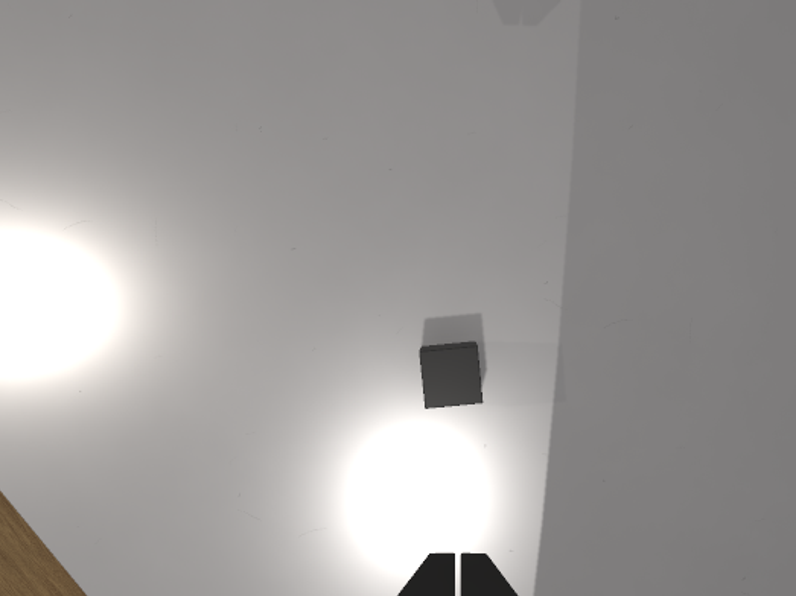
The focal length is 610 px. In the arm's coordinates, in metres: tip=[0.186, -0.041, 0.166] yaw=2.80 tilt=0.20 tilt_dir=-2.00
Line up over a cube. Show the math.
Cube: pixel (451, 374)
Where the gripper would land: (452, 386)
Offset right in the picture ≈ -0.001 m
Offset up in the picture ≈ 0.007 m
Picture right, in the arm's axes = (cos(yaw), sin(yaw)) = (cos(2.80), sin(2.80)) = (-0.942, 0.335)
Picture up, in the arm's axes = (-sin(yaw), cos(yaw)) = (-0.335, -0.942)
Move = offset right × picture right + offset up × picture up = -0.001 × (-0.942, 0.335) + 0.007 × (-0.335, -0.942) = (-0.001, -0.007) m
Target = tip + move = (0.186, -0.041) + (-0.001, -0.007) = (0.185, -0.048) m
Distance to move = √((-0.001)² + (-0.007)²) = 0.007 m
Already lined up (within 0.02 m)? 0.007 < 0.02, so yes
